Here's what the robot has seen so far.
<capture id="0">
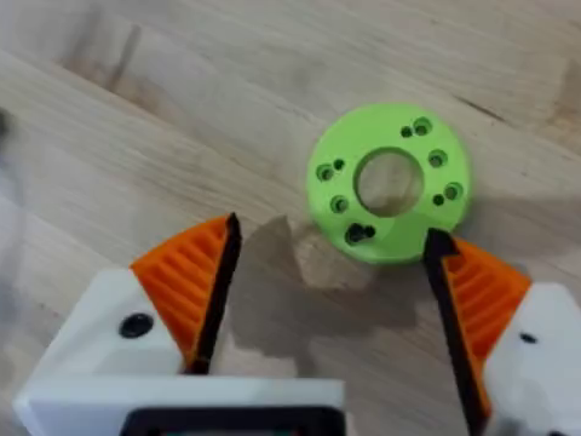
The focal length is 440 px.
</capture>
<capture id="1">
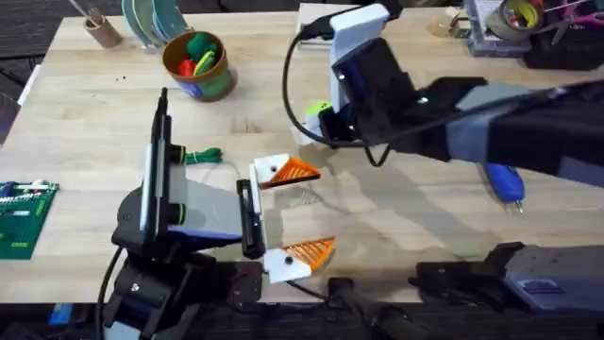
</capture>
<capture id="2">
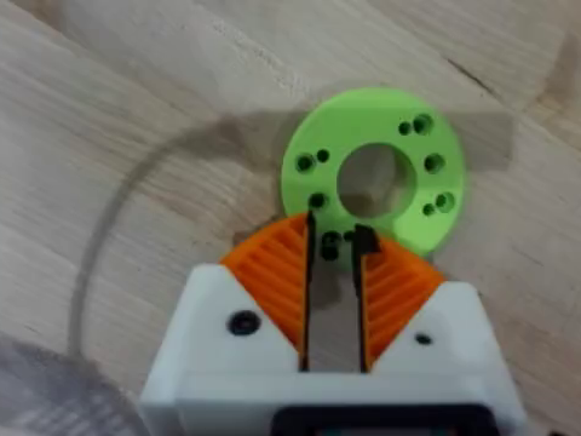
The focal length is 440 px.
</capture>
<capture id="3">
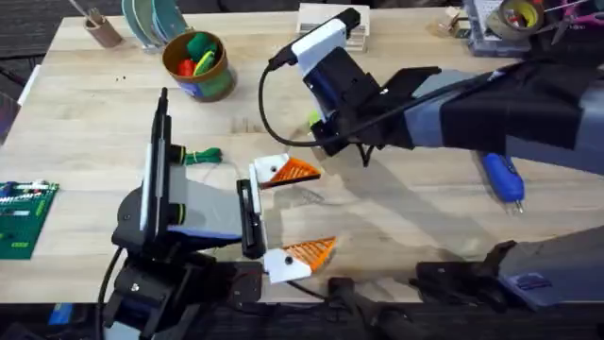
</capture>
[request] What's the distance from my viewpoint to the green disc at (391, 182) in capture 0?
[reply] 24.7 cm
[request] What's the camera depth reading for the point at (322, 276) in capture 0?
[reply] 25.6 cm
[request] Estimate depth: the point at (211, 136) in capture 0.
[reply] 27.4 cm
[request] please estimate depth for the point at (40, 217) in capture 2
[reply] 22.1 cm
